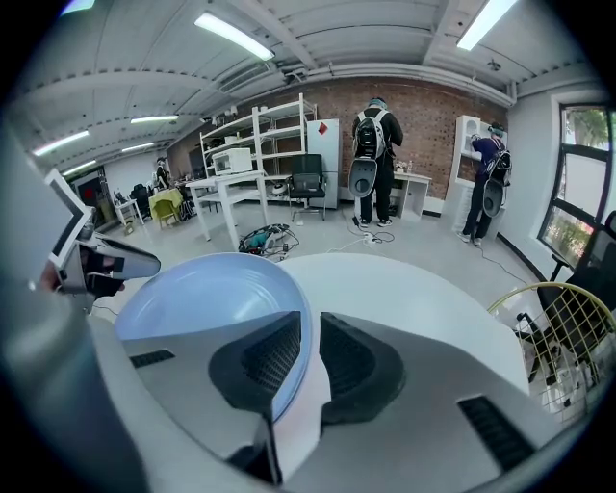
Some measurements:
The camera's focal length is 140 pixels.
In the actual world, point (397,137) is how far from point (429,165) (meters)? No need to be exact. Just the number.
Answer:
1.41
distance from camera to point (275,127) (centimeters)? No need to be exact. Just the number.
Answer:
262
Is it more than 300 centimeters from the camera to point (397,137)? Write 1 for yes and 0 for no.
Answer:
0
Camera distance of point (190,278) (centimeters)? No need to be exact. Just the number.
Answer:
20
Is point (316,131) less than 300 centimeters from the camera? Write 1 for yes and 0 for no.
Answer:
1
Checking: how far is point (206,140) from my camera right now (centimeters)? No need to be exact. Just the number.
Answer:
292
